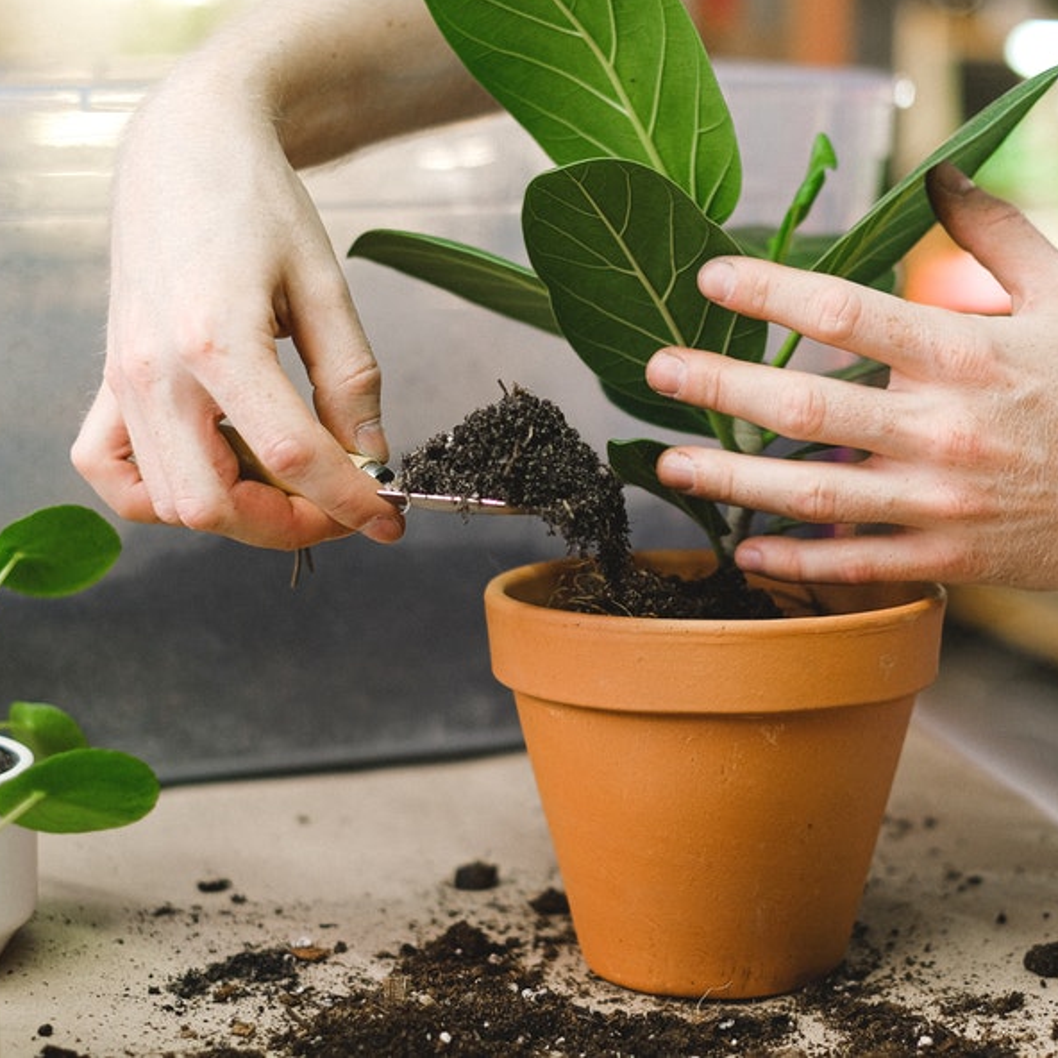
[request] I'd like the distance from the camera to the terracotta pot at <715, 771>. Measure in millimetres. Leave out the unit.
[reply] 814
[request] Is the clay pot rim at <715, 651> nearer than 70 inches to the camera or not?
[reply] yes
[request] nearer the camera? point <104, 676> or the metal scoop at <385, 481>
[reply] metal scoop at <385, 481>
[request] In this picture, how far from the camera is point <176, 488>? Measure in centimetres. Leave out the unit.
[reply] 80.6
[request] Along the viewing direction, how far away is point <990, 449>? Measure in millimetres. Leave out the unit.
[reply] 771
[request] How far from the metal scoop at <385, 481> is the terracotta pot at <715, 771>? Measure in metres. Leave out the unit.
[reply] 0.146
